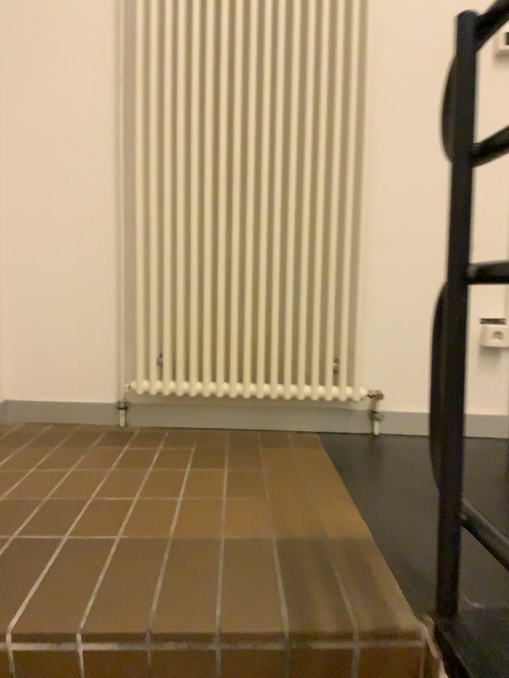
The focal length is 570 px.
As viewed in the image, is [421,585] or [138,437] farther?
[138,437]

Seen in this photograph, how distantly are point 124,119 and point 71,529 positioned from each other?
1.38 meters

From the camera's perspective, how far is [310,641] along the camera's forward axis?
873 millimetres

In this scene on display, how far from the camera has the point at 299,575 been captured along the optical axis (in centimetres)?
100

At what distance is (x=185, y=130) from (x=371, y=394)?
3.51 feet

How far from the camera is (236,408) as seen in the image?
2.02 metres

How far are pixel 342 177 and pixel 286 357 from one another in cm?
62

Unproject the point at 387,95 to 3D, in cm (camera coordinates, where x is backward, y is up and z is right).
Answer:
(-186, 77, 44)

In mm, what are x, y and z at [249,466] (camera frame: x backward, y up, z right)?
(-1594, -377, -12)

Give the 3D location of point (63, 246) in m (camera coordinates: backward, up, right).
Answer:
(-2.02, 0.30, -0.67)

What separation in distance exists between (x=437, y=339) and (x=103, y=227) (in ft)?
4.46

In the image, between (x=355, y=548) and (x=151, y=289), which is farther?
(x=151, y=289)

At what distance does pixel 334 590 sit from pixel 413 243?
1258 mm

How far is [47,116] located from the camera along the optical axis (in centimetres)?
199

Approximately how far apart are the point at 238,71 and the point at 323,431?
1228 mm

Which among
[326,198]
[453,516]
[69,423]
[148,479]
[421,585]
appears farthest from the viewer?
[69,423]

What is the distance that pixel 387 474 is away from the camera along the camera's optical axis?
1558 mm

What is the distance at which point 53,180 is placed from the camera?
200cm

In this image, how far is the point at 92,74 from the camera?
1.97m

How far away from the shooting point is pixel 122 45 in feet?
6.31

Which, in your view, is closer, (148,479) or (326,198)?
(148,479)

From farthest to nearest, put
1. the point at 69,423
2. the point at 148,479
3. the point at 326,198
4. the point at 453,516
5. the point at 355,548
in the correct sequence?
the point at 69,423
the point at 326,198
the point at 148,479
the point at 355,548
the point at 453,516

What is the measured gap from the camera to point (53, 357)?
2055 millimetres
